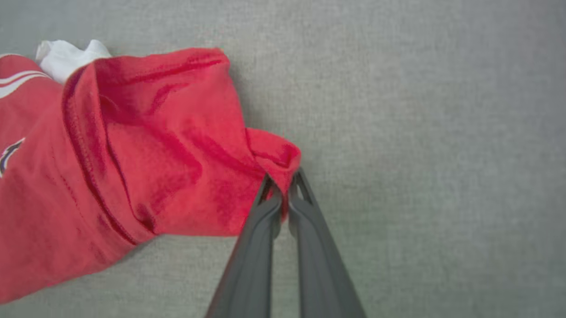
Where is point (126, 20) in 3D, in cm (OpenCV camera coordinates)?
(-14.8, -13.1, 20.4)

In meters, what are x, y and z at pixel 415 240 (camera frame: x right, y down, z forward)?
(0.077, 0.047, 0.130)

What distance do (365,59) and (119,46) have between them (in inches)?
8.30

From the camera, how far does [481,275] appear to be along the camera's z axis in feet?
0.401

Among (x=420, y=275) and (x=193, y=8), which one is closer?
(x=420, y=275)

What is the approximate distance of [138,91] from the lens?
15.4cm

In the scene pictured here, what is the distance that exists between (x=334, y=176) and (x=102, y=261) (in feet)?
0.548

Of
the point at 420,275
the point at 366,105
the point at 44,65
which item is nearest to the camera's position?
the point at 420,275

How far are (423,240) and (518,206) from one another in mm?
60

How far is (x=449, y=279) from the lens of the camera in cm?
12.4

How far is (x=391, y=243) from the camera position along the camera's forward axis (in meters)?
0.131

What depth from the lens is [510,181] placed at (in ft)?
0.425

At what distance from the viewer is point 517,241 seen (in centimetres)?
12.3

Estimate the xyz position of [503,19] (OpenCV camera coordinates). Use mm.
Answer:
(163, -103, 155)

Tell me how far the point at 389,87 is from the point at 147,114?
16.6 cm

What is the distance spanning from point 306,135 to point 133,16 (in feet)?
0.669

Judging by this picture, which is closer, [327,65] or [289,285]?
[289,285]

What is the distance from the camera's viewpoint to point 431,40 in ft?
0.512

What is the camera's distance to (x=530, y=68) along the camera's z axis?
14.4 centimetres

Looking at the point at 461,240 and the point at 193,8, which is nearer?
the point at 461,240

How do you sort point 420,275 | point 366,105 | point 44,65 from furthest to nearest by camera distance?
1. point 44,65
2. point 366,105
3. point 420,275

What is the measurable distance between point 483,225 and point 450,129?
0.196ft

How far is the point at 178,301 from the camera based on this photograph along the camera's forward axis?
0.465 feet
